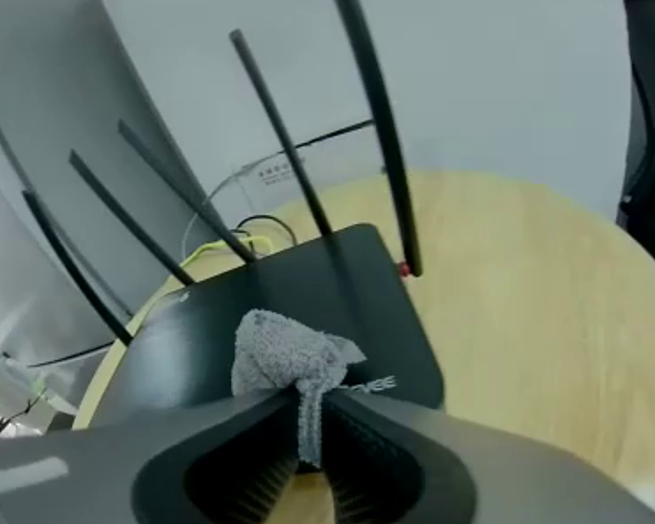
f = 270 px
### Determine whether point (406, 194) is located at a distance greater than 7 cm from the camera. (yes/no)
Yes

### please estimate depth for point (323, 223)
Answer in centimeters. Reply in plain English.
I'd estimate 24.4 cm.

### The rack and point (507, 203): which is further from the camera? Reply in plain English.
I can't find the rack in this picture.

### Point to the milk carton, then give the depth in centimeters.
I don't see the milk carton anywhere in the frame.

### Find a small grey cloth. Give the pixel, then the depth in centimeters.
(283, 348), 10.6 cm

